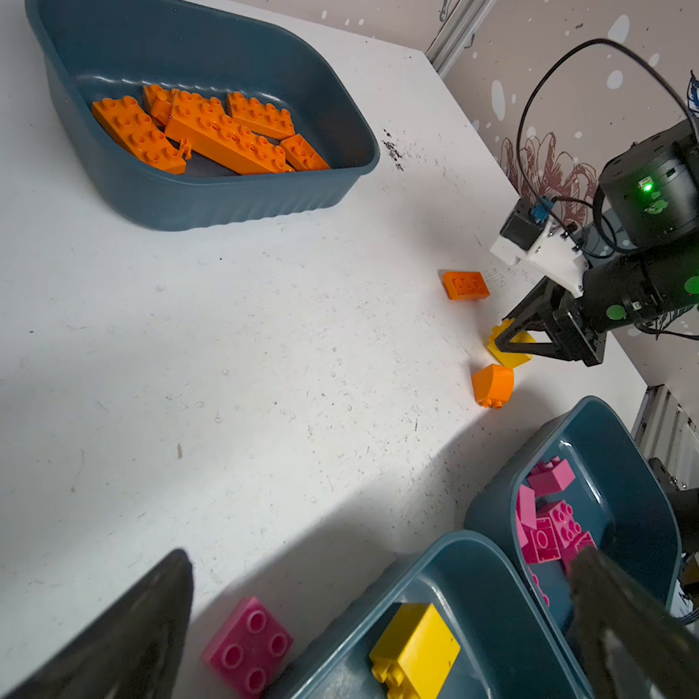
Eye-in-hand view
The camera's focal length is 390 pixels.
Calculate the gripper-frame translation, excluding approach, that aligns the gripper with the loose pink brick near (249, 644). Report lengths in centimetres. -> 6.6 centimetres left, 13.0 centimetres down
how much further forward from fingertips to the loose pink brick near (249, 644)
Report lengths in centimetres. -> around 5.3 centimetres
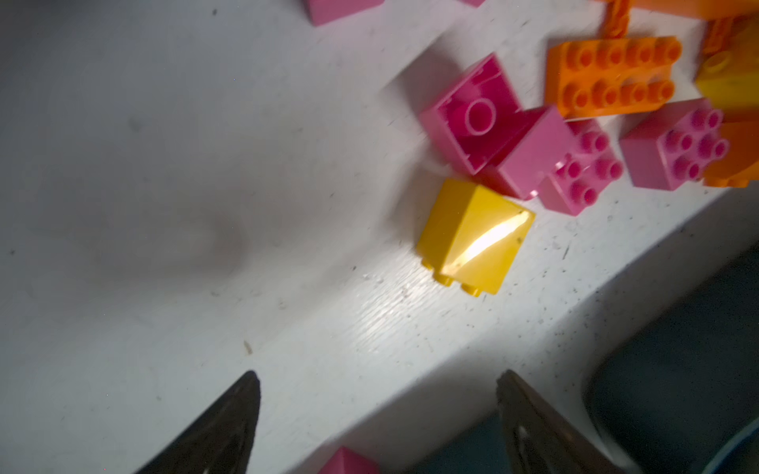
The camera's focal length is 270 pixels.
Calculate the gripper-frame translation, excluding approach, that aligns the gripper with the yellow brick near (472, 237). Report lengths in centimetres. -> 4.1 centimetres right, 3.5 centimetres up
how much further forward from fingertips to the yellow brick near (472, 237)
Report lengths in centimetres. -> around 3.8 centimetres
